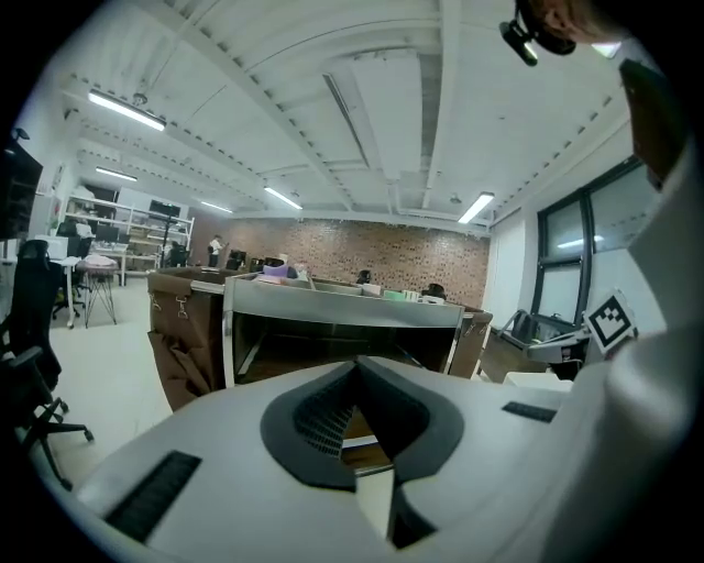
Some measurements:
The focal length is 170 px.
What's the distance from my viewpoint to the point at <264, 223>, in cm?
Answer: 482.3 cm
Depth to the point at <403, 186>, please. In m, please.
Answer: 2.731 m
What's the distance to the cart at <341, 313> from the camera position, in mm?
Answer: 426 mm
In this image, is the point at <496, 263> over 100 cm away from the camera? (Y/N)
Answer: Y
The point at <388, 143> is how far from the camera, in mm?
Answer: 1496 mm
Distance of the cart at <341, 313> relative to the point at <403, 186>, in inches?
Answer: 119.5 in
